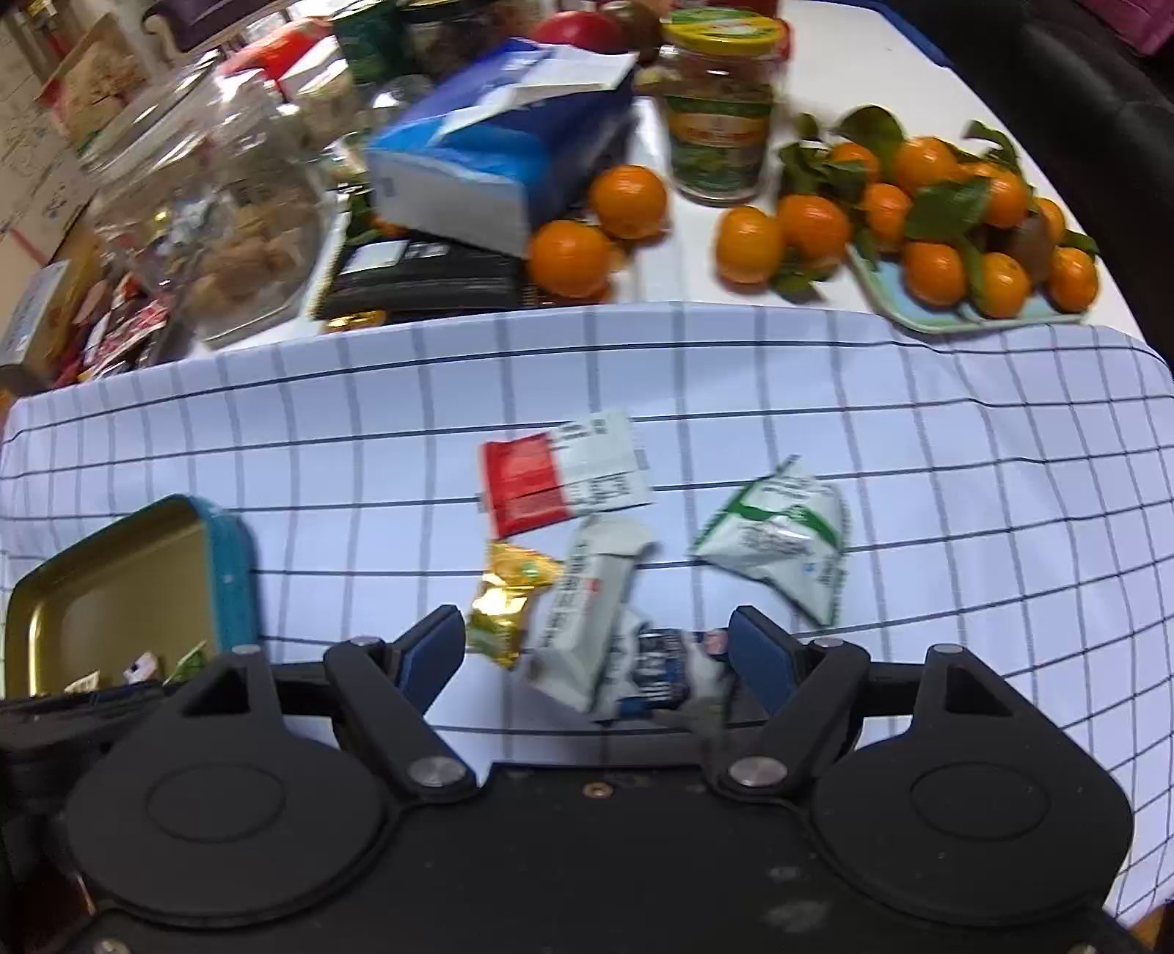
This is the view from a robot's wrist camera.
The red-white packet seen at (x=557, y=478) less wide than 2 cm? Write 1 for yes and 0 for no.

0

Checking: how far is the blue-white packet seen at (x=660, y=672) from my camera right now, in centimetres? Just the number.

19.2

Farther one, the checked cloth seen at (x=954, y=456) or the dark notebook seen at (x=417, y=279)?

dark notebook

What's your best estimate of how long the red-white packet seen at (x=557, y=478) is, in centimetres? Just the number.

7.4

I'd like to know the distance between the green-white packet seen at (x=777, y=543) and the tray seen at (x=227, y=565). I need it in centimetres. Just the number.

25.6

Any idea how far the blue tissue box seen at (x=499, y=161) is from the yellow lid seen at (x=724, y=33), in centimetres? Just the number.

13.8

